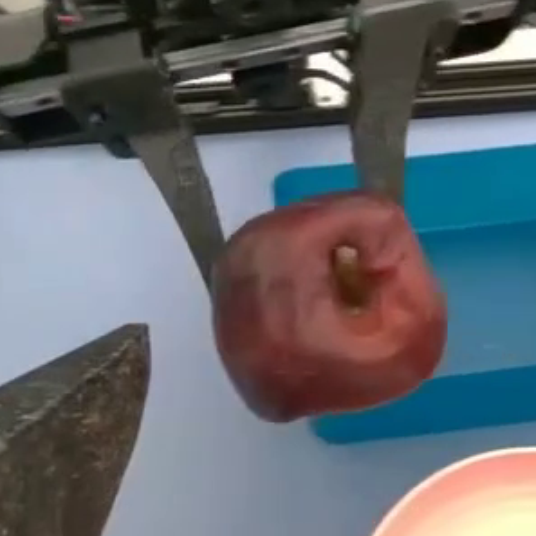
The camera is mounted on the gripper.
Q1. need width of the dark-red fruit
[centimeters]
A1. I'd say 5.7 centimeters.

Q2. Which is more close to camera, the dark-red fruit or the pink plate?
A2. That would be the dark-red fruit.

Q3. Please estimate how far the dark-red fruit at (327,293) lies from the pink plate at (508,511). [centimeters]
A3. About 20.3 centimeters.

